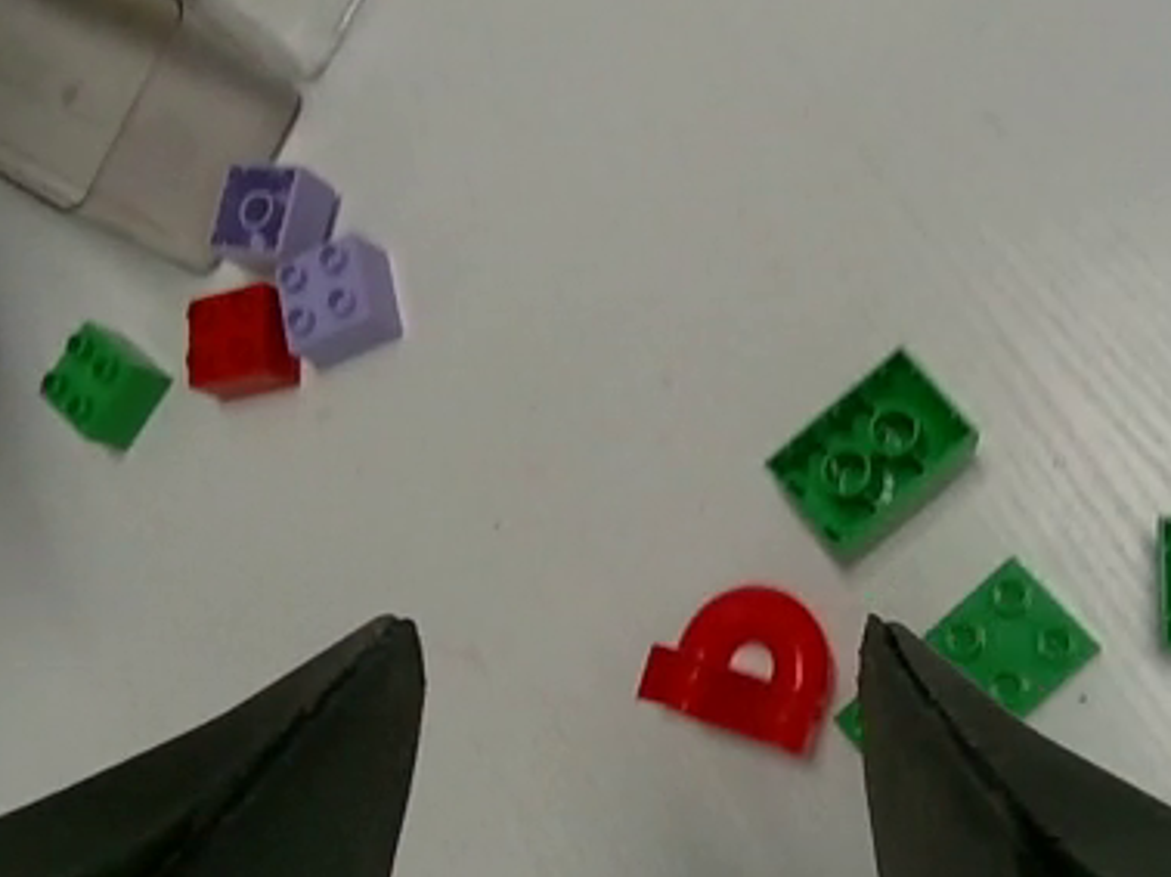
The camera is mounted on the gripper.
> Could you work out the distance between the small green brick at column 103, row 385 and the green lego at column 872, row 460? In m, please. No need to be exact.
0.27
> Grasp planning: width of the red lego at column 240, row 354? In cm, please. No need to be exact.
3
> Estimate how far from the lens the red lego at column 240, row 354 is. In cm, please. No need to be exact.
39
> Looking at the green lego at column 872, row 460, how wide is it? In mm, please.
48
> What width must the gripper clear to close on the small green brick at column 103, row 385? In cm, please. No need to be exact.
4
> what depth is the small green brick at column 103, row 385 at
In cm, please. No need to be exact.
42
